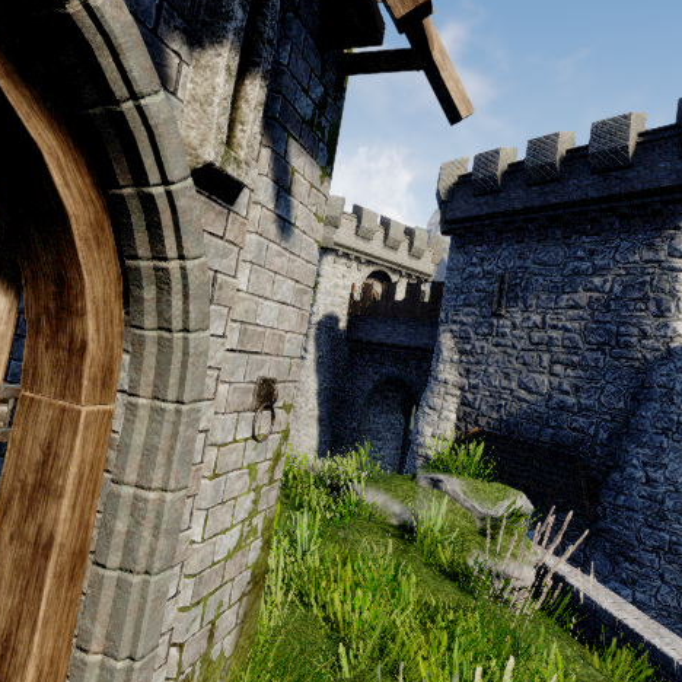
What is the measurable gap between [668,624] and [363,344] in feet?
65.6

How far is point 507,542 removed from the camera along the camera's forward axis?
712 cm

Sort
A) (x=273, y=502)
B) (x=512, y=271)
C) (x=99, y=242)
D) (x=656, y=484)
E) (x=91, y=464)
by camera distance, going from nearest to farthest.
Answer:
(x=99, y=242)
(x=91, y=464)
(x=273, y=502)
(x=656, y=484)
(x=512, y=271)

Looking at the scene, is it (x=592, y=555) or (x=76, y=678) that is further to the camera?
(x=592, y=555)

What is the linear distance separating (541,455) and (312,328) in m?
16.5

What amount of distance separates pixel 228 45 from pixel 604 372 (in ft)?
54.6

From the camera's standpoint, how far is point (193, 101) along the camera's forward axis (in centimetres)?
224

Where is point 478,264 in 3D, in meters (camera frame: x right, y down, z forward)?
(6.14, -3.44, 20.22)

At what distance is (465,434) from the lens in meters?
19.2

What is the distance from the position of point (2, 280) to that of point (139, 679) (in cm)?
192

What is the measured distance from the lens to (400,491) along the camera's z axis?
7.91 m

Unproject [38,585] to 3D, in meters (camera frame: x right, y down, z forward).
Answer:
(-1.26, 1.01, 2.09)

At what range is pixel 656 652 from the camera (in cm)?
531

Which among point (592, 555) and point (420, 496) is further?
point (592, 555)

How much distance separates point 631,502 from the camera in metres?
14.0

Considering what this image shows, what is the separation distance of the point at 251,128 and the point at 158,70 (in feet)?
1.94

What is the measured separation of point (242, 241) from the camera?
2843mm

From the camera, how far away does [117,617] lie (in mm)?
2184

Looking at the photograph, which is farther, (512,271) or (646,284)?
(512,271)

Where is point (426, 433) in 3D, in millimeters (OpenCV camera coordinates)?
(3768, 3957, 20576)

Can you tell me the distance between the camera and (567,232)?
17.0 meters

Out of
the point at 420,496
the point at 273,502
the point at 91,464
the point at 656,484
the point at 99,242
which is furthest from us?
the point at 656,484

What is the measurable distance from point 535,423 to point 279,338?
1632 centimetres
